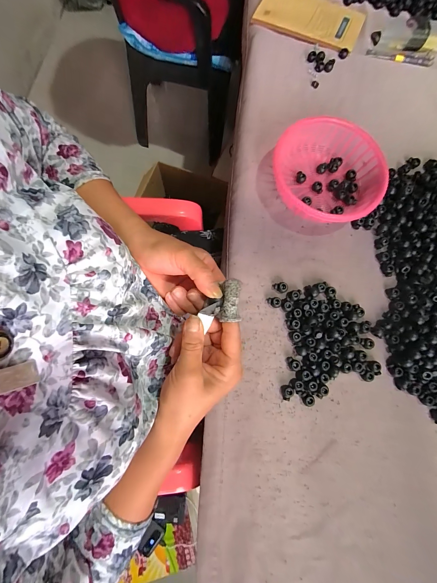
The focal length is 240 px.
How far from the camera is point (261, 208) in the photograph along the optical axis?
0.380m

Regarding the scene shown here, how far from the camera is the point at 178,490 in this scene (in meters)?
0.322

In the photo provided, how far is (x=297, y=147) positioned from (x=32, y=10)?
1602mm

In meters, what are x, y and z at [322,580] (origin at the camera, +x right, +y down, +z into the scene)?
(0.125, 0.350, 0.286)

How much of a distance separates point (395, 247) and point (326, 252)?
0.108 meters

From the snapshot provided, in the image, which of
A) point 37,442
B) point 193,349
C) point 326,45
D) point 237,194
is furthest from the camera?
point 326,45

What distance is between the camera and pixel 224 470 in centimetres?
30.5

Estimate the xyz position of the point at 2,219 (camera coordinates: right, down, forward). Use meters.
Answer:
(-0.147, -0.049, 0.162)

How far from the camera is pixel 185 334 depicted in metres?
0.227

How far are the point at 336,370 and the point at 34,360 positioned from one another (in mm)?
337

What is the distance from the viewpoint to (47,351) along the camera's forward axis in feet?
0.554

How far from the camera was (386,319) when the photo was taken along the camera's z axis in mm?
348

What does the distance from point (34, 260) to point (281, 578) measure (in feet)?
1.442

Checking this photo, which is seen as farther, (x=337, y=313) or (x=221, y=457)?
(x=337, y=313)

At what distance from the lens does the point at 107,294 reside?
0.197 meters

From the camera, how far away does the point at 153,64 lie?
0.737 m

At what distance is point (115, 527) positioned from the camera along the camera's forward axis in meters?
0.231

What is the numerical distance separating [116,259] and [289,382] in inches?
10.74

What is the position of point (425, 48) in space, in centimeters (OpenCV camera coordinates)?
(44.7, -52.5, 51.2)

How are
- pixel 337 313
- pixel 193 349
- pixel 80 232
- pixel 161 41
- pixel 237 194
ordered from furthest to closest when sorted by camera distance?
pixel 161 41 > pixel 237 194 > pixel 337 313 > pixel 193 349 > pixel 80 232

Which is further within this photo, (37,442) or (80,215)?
(80,215)

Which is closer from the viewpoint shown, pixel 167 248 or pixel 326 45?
pixel 167 248

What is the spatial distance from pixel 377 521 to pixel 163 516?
549mm
